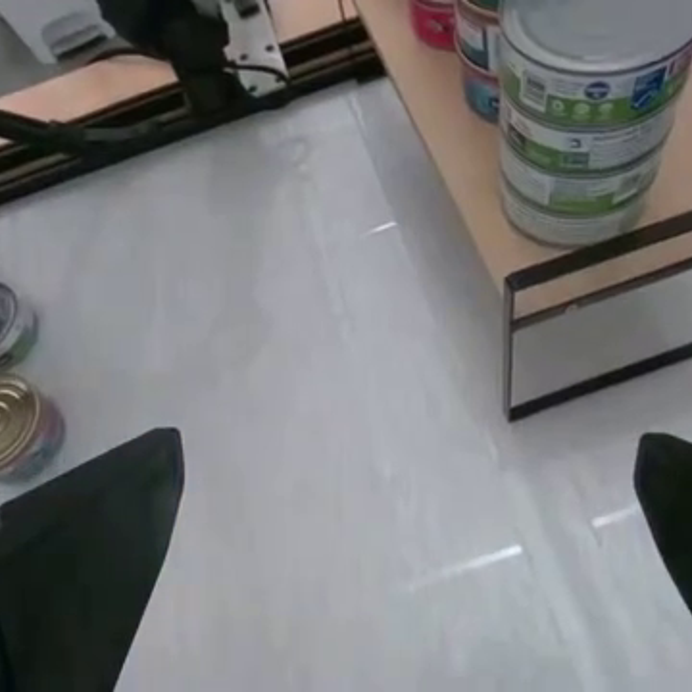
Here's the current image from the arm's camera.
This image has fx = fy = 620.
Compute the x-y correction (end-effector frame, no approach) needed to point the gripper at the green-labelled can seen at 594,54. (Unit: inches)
Right by 3.4 inches; up by 3.1 inches.
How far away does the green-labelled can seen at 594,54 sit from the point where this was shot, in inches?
About 10.0 inches.
